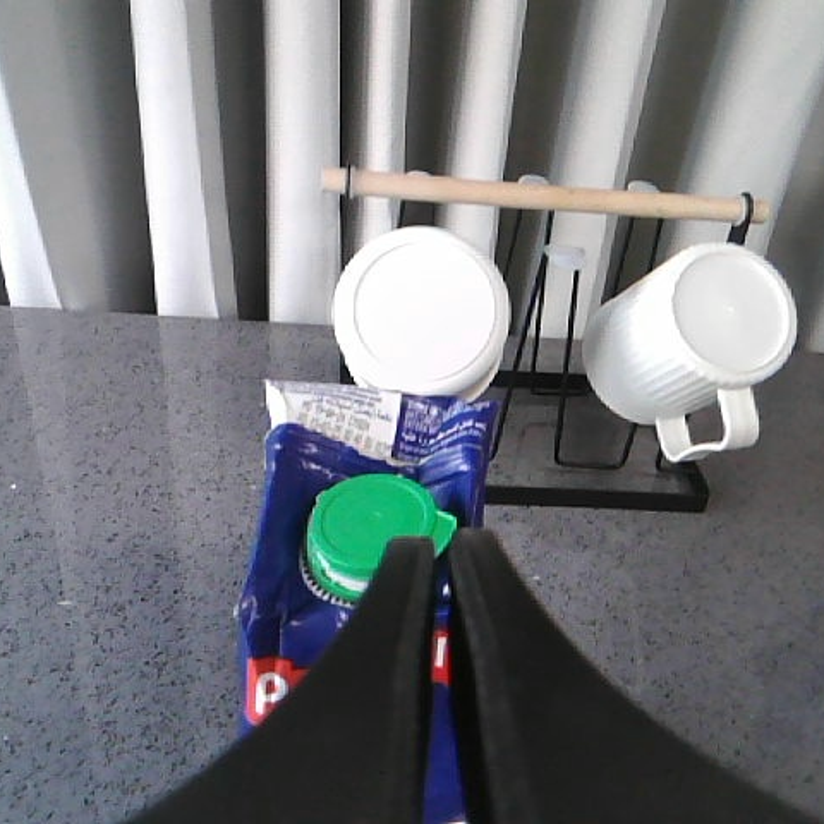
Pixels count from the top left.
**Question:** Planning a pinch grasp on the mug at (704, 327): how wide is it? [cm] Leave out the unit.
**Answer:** 11.2

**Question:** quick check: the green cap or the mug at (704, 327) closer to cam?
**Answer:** green cap

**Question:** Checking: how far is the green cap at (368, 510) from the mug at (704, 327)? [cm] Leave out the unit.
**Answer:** 25.5

